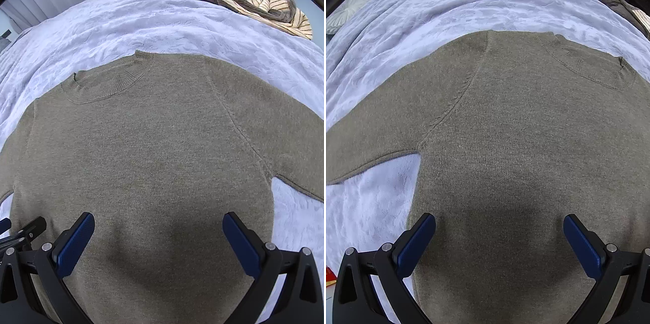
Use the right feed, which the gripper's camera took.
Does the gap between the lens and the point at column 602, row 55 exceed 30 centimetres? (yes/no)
No
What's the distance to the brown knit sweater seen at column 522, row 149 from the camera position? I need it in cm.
14.9 centimetres
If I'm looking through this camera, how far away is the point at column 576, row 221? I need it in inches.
3.7 inches
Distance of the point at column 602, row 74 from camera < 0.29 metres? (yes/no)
Yes
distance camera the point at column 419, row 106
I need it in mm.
190 millimetres
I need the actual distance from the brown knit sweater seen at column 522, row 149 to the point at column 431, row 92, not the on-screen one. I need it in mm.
150 millimetres
